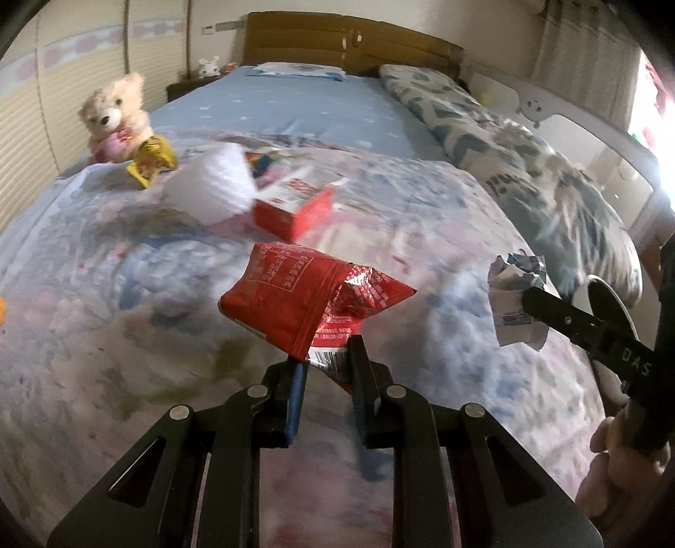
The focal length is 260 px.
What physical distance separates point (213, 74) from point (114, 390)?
2276 mm

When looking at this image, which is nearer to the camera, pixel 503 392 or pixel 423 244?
pixel 503 392

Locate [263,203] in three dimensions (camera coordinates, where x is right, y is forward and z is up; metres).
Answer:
(-0.052, 0.209, 0.062)

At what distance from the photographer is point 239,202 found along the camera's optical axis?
0.199m

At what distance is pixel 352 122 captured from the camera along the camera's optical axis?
2.360ft

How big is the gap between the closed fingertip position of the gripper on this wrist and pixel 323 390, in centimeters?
3.5

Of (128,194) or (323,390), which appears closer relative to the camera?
(323,390)

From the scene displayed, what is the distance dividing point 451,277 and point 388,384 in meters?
0.164

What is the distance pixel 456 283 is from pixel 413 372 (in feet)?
0.318

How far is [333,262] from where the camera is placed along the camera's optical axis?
109 millimetres

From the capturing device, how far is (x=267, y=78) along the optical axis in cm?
122.7

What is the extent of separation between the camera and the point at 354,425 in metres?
0.131

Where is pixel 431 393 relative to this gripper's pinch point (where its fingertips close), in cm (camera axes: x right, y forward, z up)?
(6.9, 1.6, -4.1)

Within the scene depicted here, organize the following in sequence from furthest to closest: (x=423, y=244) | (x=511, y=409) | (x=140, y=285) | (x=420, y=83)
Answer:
(x=420, y=83) > (x=423, y=244) > (x=140, y=285) > (x=511, y=409)

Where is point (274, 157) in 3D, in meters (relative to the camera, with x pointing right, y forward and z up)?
(-0.070, 0.327, 0.165)

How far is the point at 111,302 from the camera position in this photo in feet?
0.527

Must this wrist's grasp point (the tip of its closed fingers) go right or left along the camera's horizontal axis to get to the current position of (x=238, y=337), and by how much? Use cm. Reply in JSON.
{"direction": "left", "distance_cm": 5.7}

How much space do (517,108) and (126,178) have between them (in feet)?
5.887

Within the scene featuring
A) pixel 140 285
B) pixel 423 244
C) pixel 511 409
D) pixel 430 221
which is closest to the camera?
pixel 511 409

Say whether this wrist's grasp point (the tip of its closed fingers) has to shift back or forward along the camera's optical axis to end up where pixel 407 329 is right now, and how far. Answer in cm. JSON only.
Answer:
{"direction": "forward", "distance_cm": 4.7}

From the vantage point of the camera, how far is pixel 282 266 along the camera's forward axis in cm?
10.9

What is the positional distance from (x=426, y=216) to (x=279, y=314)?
231mm

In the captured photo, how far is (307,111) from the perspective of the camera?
75.8 centimetres

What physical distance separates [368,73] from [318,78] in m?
0.605

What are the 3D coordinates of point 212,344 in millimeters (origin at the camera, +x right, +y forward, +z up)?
(-73, 154, -44)

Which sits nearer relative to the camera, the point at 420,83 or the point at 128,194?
the point at 128,194

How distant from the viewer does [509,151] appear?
50.0 centimetres
